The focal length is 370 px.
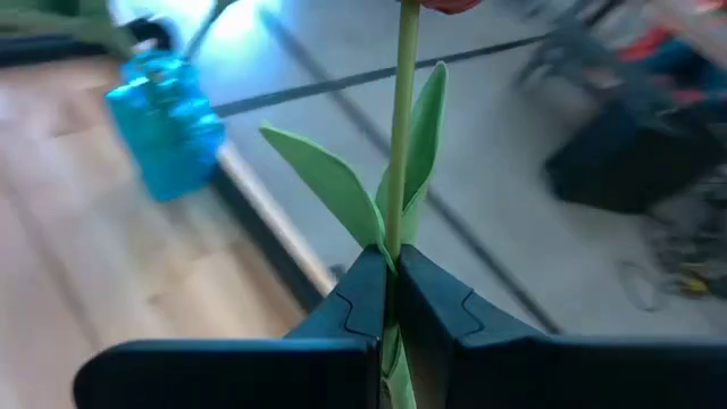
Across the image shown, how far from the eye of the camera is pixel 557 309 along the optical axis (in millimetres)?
1546

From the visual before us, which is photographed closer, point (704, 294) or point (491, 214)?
point (491, 214)

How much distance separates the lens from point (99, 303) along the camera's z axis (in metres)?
0.275

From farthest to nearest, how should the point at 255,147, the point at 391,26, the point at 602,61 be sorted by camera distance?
the point at 391,26 > the point at 602,61 > the point at 255,147

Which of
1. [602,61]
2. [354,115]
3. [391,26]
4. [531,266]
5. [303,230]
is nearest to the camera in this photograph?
[303,230]

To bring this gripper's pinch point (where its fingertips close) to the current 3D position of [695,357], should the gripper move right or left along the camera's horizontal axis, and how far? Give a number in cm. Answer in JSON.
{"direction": "right", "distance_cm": 2.2}

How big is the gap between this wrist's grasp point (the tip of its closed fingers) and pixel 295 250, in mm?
244

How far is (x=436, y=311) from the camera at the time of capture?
68 mm

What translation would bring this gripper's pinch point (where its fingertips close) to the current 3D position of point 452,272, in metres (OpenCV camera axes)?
(0.354, 0.267, 1.368)

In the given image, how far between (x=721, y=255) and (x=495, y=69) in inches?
70.49

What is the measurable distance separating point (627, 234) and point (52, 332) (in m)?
2.450

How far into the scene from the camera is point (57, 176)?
0.319 metres

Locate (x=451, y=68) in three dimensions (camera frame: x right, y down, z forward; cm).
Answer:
(59.3, -86.8, 242.9)

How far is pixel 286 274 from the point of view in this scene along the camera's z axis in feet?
1.105

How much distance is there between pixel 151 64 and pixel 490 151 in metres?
1.981

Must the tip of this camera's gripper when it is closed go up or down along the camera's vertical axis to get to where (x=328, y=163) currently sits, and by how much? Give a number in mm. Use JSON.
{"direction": "up", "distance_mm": 30}

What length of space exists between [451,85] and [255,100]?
1.254m

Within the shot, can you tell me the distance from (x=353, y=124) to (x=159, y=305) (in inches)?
61.31

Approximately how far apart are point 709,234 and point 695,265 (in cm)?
34.2

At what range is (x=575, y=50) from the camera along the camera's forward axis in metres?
2.350

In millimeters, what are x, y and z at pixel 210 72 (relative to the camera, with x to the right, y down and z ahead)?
(-678, -578, 1657)

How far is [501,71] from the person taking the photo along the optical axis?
2.655m

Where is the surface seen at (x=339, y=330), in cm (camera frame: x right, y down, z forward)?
(-0.4, 2.1, 6.0)

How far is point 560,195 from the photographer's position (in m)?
1.976

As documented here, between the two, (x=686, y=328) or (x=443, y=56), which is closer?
(x=686, y=328)

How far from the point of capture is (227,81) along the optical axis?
165.7 centimetres
